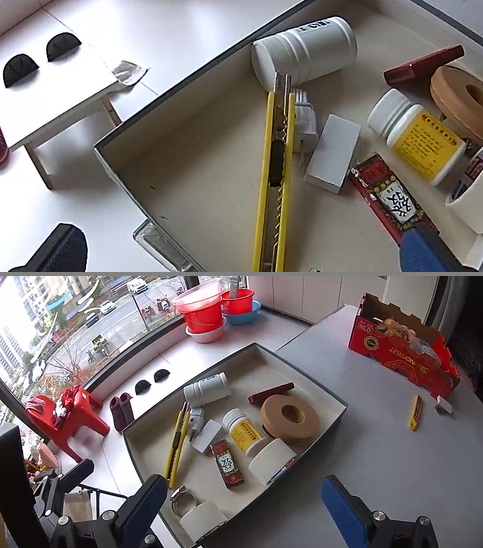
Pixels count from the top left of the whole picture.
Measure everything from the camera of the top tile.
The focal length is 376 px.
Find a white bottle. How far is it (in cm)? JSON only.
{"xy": [305, 52], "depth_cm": 24.1}
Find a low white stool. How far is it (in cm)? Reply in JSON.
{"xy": [57, 94], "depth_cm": 72.6}
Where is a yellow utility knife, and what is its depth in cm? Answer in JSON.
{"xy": [273, 167], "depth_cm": 20.5}
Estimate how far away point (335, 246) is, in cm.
19.9
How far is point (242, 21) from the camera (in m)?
1.171
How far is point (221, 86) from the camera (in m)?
0.253
